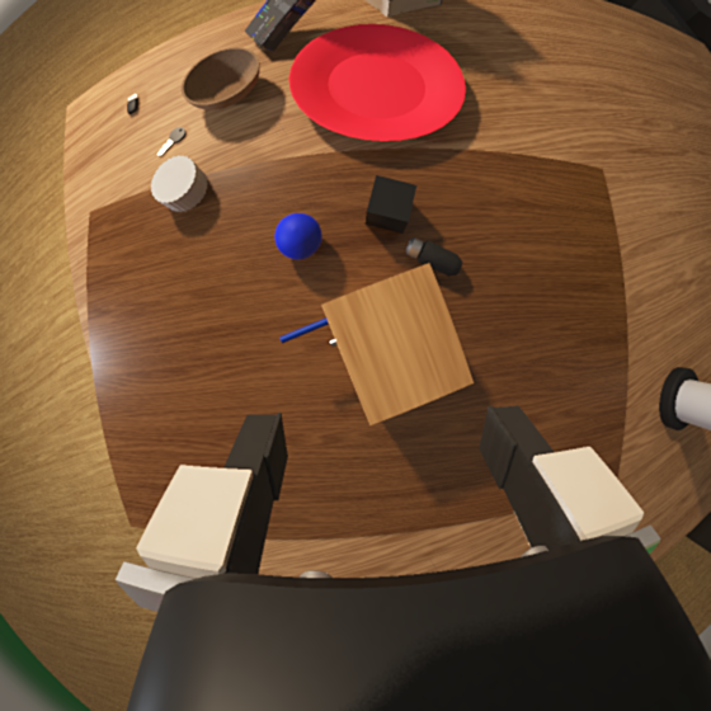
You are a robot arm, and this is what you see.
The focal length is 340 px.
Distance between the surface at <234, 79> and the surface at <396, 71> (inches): 8
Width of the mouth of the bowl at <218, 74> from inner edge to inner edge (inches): 3
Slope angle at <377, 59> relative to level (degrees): 1
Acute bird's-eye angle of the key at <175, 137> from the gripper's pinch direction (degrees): 46
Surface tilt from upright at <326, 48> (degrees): 63
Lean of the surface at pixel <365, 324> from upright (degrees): 90
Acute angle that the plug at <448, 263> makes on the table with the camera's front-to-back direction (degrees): 65
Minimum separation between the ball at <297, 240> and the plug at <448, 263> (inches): 3
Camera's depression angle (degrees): 85
